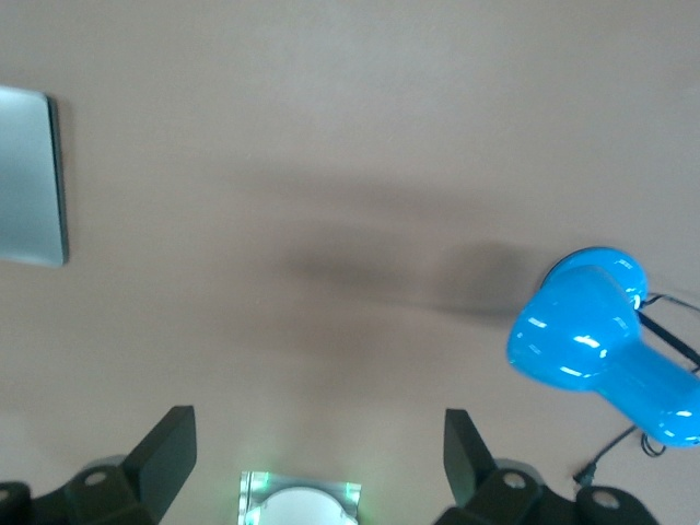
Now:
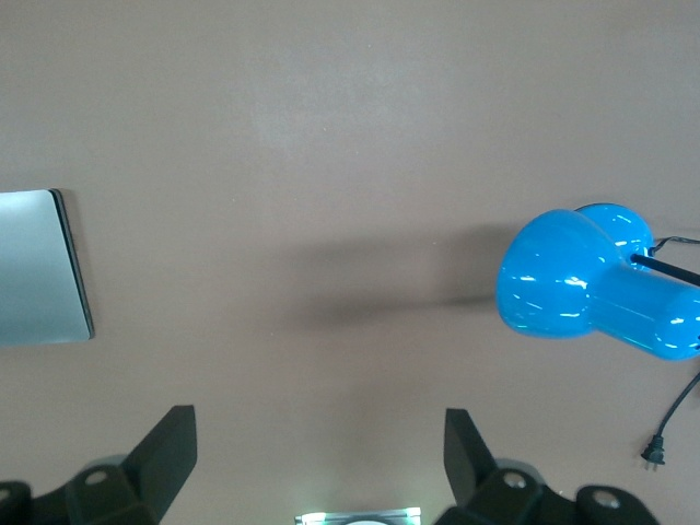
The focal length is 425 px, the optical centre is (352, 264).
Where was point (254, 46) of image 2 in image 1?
out of view
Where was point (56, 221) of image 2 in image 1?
[46, 131]
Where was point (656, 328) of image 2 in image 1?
[661, 414]
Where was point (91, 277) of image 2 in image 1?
[75, 200]
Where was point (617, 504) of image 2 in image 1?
on the gripper
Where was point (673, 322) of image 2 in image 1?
[680, 413]
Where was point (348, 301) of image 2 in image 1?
[342, 285]
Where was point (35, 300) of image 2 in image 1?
[7, 210]
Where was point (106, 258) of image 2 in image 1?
[96, 184]
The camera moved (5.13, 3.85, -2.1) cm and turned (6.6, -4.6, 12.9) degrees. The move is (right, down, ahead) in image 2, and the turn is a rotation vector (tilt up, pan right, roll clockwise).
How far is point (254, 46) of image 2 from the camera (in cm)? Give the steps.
Match in image 1: out of view, so can't triangulate
Depth ≈ 50.6 cm
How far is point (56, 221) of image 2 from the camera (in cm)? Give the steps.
Match in image 1: (46, 131)
Lens distortion: small
Corrected for the turn = (46, 131) rotated by (-6.6, 4.6, -12.9) degrees = (85, 250)
Disparity in x = 85 - 56 = 29 px
Pixels from centre = 85 - 352 = -267 px
Depth = (focal length · move right - pixels from centre · move ahead) / disparity = (425 · 5.13 - (-267) · (-2.1)) / 29 = (2180.25 - 560.7) / 29 = 1619.55 / 29 = 55.8 cm
